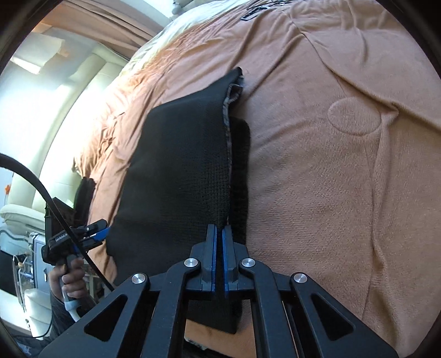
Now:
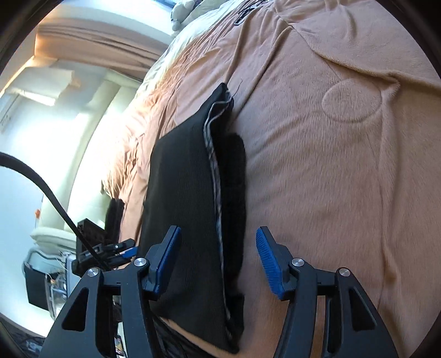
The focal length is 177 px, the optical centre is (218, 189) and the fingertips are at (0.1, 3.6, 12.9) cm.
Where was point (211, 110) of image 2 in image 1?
[230, 89]
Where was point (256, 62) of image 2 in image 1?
[262, 60]
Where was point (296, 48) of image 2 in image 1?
[307, 56]
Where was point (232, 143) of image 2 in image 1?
[242, 128]
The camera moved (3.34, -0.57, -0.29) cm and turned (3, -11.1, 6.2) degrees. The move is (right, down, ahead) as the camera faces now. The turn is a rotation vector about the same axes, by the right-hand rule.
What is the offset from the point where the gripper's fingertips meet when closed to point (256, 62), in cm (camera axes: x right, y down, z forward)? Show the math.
In image 1: (262, 60)
Lens distortion: significant, but it mostly cancels in the depth
Without the rotation = (262, 60) rotated by (-3, 11.1, -6.2) degrees = (284, 61)
Parallax in x = 284 - 256 = 28 px
Pixels from centre = 284 - 218 = 66 px
Depth = (focal length * move right - pixels from centre * move ahead) / parallax = (177 * 3.34 - 66 * (-0.29)) / 28 = (591.18 - (-19.14)) / 28 = 610.32 / 28 = 21.8 cm
Right of the camera: about 5.9 cm
Down from the camera: about -19.8 cm
From the fingertips = (right, down, depth) - fingertips = (5.9, -19.8, 21.8) - (0.1, 3.6, 12.9) = (5.8, -23.4, 8.9) cm
Is that point where the fingertips would close? no
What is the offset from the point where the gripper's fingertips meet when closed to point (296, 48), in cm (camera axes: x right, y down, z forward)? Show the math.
In image 1: (307, 56)
Lens distortion: significant, but it mostly cancels in the depth
Without the rotation = (307, 56) rotated by (-3, 11.1, -6.2) degrees = (334, 44)
Parallax in x = 334 - 296 = 38 px
Pixels from centre = 334 - 218 = 116 px
Depth = (focal length * move right - pixels from centre * move ahead) / parallax = (177 * 3.34 - 116 * (-0.29)) / 38 = (591.18 - (-33.64)) / 38 = 624.82 / 38 = 16.4 cm
Right of the camera: about 10.7 cm
Down from the camera: about -19.3 cm
From the fingertips = (right, down, depth) - fingertips = (10.7, -19.3, 16.4) - (0.1, 3.6, 12.9) = (10.6, -22.9, 3.5) cm
Is that point where the fingertips would close? no
